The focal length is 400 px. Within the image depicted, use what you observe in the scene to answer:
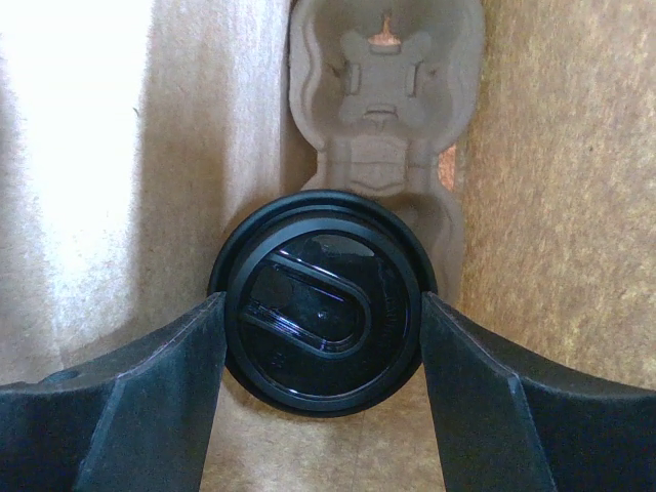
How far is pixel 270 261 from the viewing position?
11.8cm

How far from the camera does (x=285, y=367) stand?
0.386ft

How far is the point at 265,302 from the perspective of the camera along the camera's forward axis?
0.389 feet

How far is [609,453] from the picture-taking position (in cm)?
3.0

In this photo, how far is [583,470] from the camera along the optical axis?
2.9 centimetres

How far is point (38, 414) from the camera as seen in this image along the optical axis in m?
0.032

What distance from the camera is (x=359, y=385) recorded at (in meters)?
0.119
